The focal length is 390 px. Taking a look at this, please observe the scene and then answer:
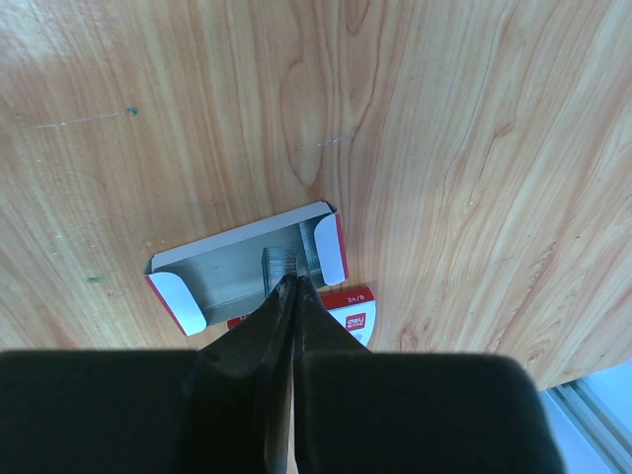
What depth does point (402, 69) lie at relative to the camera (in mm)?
123

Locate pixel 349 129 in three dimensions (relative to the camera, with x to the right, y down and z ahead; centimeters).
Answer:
(1.2, -3.6, 13.1)

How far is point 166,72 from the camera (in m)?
0.103

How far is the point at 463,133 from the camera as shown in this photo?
5.78 inches

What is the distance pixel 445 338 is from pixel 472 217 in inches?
4.03

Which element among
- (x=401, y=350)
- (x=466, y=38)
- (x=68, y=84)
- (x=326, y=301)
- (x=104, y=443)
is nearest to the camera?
(x=104, y=443)

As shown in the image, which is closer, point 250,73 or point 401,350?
point 250,73

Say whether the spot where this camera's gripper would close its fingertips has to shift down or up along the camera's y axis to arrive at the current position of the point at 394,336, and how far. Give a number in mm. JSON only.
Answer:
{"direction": "down", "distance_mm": 41}

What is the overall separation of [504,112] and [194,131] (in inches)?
4.49

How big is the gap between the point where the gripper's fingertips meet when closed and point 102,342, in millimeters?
86

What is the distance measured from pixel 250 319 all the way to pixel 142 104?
2.62 inches

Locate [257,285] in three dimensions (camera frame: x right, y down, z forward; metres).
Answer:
(-0.023, 0.021, 0.157)

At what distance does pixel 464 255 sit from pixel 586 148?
7.2 cm

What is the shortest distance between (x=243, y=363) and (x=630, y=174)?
22.3 centimetres

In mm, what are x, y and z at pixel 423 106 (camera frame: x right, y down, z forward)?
(38, -45, 134)

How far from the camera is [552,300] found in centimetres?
26.1

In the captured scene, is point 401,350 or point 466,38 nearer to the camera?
point 466,38

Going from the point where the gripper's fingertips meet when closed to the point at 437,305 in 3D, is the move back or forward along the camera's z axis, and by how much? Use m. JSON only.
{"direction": "forward", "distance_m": 0.071}

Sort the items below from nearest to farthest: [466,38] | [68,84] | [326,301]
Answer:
1. [68,84]
2. [466,38]
3. [326,301]

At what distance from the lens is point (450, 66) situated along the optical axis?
0.127m

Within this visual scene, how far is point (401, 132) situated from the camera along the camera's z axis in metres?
0.138

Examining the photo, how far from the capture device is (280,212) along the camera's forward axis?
0.145m

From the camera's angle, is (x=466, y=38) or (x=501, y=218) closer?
(x=466, y=38)

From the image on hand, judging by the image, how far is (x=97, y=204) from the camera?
12.1 cm

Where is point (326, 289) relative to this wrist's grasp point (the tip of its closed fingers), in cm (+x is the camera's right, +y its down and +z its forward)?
(1.3, 0.6, 3.2)

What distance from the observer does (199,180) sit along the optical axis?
0.126 meters

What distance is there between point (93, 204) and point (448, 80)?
0.407 ft
